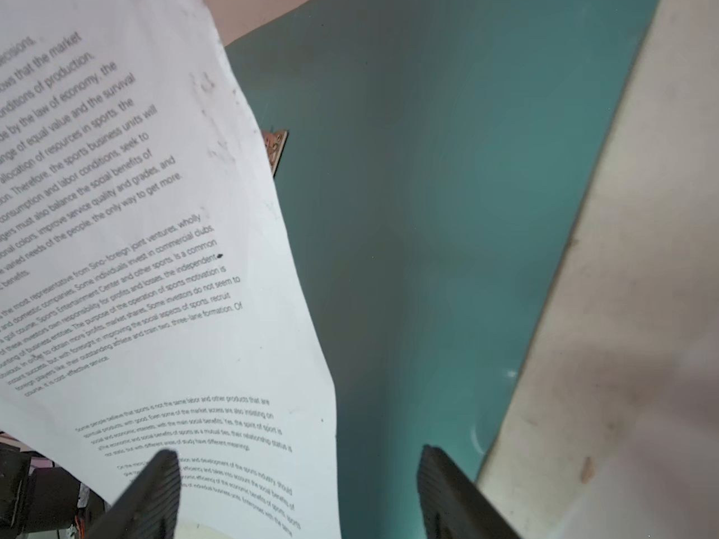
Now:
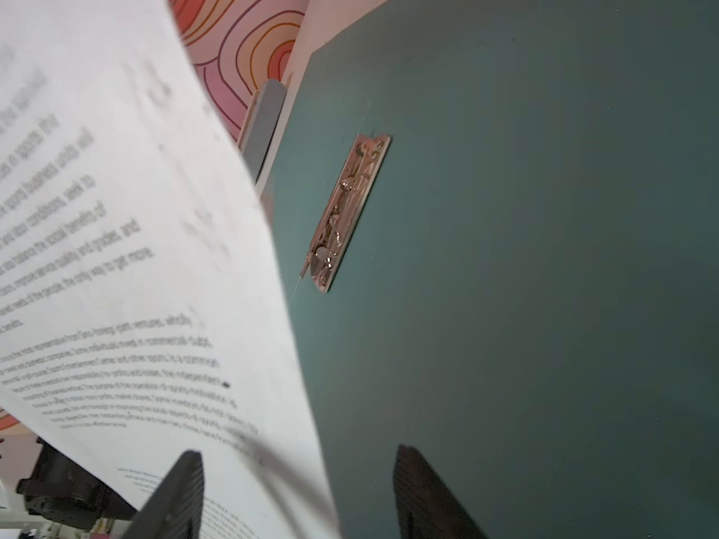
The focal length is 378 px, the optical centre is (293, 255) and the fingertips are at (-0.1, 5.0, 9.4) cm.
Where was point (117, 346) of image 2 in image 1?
[127, 265]
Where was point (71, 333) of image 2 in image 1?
[81, 267]
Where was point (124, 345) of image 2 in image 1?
[134, 262]
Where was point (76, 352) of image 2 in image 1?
[80, 287]
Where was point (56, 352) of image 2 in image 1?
[56, 295]
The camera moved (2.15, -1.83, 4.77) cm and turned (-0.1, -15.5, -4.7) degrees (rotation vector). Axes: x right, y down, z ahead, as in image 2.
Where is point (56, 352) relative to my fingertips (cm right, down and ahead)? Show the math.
Same point in image 1: (56, 295)
Lens distortion: small
Without the rotation = (56, 295) rotated by (0.1, 15.5, 4.7) degrees = (178, 276)
Disparity in x = 178 - 56 = 122 px
Pixels from centre = 178 - 293 = -115 px
Depth = (focal length * move right - pixels from centre * move ahead) / disparity = (378 * 2.15 - (-115) * 4.77) / 122 = (812.7 - (-548.55)) / 122 = 1361.25 / 122 = 11.2 cm
Right of the camera: about -7.0 cm
Down from the camera: about 2.7 cm
From the fingertips = (right, down, depth) - fingertips = (-7.0, 2.7, 11.2) - (-0.1, 5.0, 9.4) = (-6.9, -2.3, 1.8) cm
Is that point where the fingertips would close? no
